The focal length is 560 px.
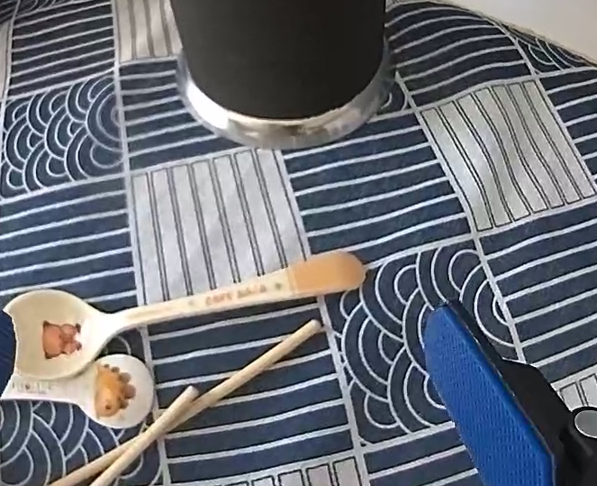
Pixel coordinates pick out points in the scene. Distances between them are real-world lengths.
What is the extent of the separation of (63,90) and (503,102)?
0.801ft

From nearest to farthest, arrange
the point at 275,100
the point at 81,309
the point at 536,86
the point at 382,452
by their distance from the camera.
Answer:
1. the point at 382,452
2. the point at 81,309
3. the point at 275,100
4. the point at 536,86

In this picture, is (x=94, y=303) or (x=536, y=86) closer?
(x=94, y=303)

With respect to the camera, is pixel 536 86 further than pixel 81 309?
Yes

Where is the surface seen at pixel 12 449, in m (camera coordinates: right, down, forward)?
(-0.116, 0.092, 0.201)

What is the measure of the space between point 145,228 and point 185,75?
0.094 meters

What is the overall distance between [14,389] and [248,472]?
0.341 ft

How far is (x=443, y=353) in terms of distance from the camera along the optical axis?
0.115 m

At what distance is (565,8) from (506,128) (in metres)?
0.119

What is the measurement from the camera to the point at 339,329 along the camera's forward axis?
22.3cm

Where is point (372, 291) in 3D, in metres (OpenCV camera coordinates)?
(0.031, 0.020, 0.230)

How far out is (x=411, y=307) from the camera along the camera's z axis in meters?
0.225

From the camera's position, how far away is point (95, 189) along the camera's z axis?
0.257 metres

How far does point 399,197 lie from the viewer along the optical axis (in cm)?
24.9

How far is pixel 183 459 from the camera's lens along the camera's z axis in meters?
0.201

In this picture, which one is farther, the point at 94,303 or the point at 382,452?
the point at 94,303

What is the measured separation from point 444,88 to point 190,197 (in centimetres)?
14.1

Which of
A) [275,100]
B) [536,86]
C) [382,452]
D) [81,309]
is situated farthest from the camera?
[536,86]

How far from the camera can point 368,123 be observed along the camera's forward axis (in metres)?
0.269

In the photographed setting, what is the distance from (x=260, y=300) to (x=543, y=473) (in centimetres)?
15.5

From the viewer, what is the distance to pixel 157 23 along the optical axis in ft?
1.002

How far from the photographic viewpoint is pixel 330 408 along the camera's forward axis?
0.208 metres

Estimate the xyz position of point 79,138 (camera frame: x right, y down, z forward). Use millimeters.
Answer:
(-114, -53, 269)
